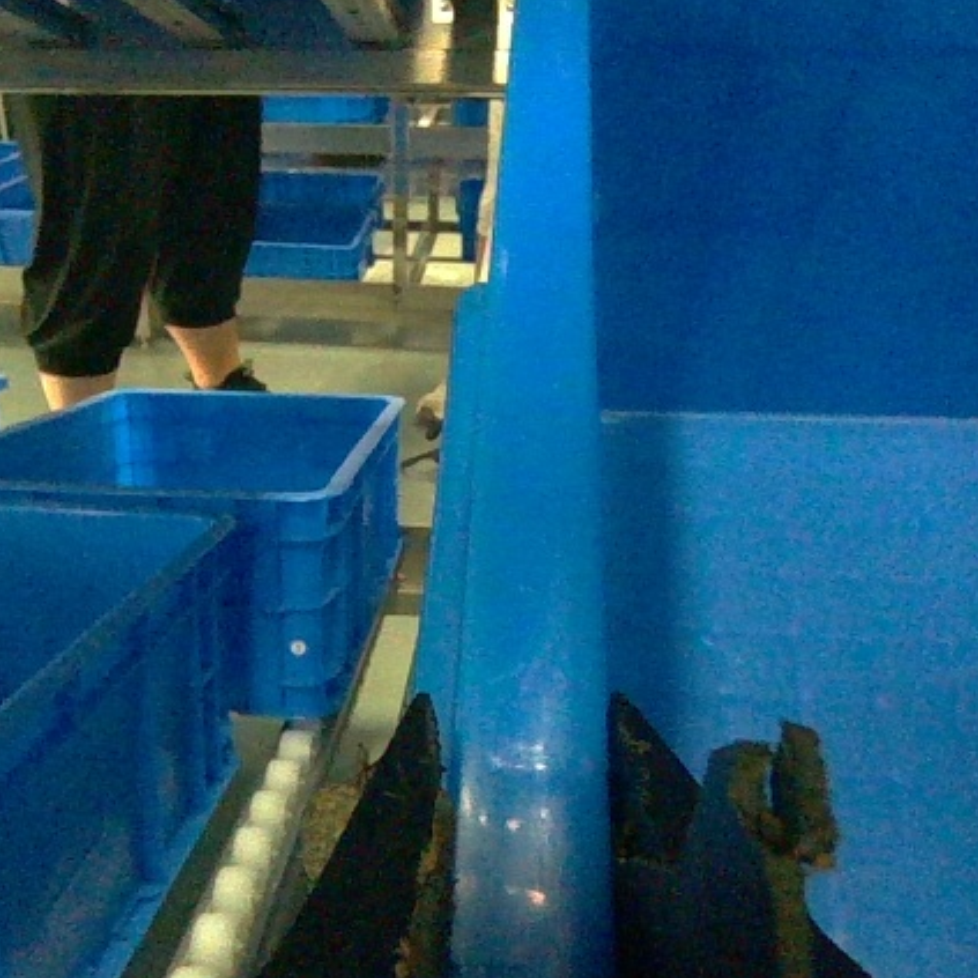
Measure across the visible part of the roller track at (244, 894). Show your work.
Actual size ≈ 3.4 cm
Edge pixels: (214, 880), (270, 907)
Apparent size = √((270 − 214)² + (907 − 880)²) = 62 px
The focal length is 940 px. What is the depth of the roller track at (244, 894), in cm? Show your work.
Depth = focal length × actual size / apparent size = 940 × 3.4 / 62 = 51.5 cm
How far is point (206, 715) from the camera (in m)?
0.552
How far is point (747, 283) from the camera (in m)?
0.271
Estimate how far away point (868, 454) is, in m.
0.299
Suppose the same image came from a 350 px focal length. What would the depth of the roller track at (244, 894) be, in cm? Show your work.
Depth = focal length × actual size / apparent size = 350 × 3.4 / 62 = 19.2 cm
